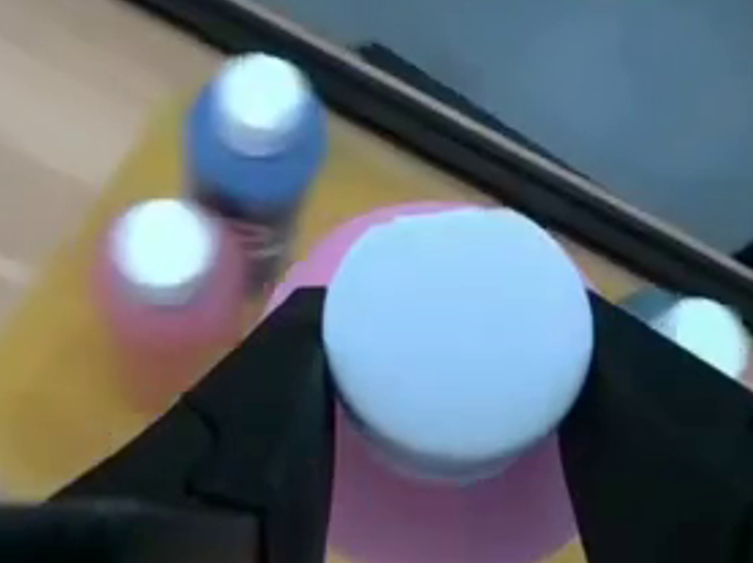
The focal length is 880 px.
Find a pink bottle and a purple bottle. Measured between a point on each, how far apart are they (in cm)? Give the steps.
Pink bottle: at (169, 265), depth ≈ 25.3 cm
Purple bottle: at (254, 121), depth ≈ 27.7 cm
Offset across the image ≈ 4.8 cm
Depth offset = 27.7 - 25.3 = 2.4 cm
Distance = √(offset across the image² + depth offset²) = √(4.8² + 2.4²) = 5.4 cm
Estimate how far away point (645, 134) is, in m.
1.53
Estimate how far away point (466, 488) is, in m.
0.10
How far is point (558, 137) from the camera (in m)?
1.49
